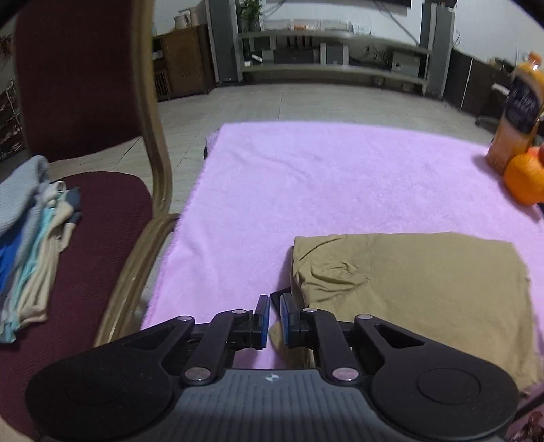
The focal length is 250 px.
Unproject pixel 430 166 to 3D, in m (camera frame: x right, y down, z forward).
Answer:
(0.277, -0.132, 0.374)

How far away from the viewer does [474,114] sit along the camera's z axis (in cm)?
156.8

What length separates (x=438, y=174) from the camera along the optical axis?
1.176 ft

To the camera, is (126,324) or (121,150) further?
(121,150)

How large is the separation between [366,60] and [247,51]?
107.8 centimetres

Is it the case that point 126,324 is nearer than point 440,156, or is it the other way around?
point 126,324

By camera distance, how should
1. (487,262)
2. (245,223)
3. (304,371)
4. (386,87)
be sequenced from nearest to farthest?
(304,371) < (487,262) < (245,223) < (386,87)

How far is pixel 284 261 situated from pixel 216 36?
2.213 meters

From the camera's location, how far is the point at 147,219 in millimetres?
296

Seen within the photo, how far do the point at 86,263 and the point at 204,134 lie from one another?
4.255 ft

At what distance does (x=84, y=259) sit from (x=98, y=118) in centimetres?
23.0

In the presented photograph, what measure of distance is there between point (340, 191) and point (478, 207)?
0.791ft

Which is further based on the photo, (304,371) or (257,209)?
(257,209)

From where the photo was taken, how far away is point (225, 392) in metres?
0.055

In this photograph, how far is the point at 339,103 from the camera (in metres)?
1.549

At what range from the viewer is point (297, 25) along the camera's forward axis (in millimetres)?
1562

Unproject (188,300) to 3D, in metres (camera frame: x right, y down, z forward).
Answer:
(-0.084, 0.059, 0.236)

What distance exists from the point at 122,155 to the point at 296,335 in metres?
1.613

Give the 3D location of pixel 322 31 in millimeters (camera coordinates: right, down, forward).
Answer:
(391, -1678, 1489)

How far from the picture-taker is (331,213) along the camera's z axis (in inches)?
12.05

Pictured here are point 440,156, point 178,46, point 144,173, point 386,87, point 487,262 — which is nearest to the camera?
point 487,262

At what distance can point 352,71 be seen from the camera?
1692mm

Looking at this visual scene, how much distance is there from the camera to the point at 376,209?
0.307 m
